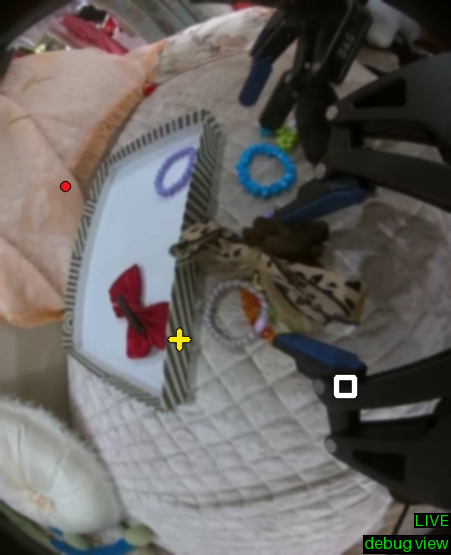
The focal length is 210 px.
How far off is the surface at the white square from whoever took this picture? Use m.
0.061 metres.
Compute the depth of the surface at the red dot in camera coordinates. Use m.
0.290 metres.
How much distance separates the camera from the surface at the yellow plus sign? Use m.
0.173 metres.
